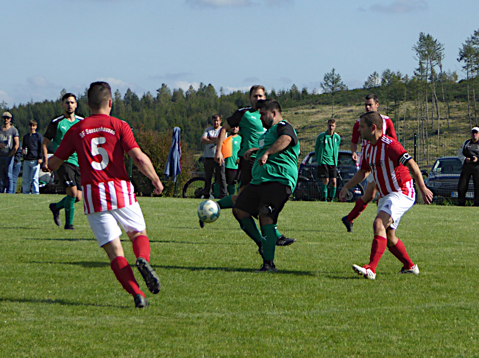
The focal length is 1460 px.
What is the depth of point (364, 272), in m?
13.447
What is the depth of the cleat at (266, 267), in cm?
1397.0
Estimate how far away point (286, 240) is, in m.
16.698
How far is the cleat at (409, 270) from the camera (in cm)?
1413.0
